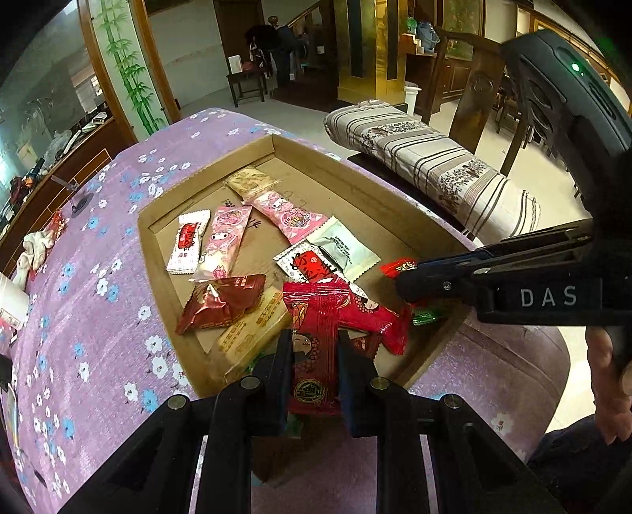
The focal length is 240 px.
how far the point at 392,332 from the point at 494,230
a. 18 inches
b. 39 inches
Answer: a. 18 inches
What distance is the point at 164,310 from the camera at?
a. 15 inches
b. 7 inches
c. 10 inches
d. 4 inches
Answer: b. 7 inches
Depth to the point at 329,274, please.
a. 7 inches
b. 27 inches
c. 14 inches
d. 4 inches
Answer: a. 7 inches
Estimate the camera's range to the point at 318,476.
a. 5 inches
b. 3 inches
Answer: a. 5 inches
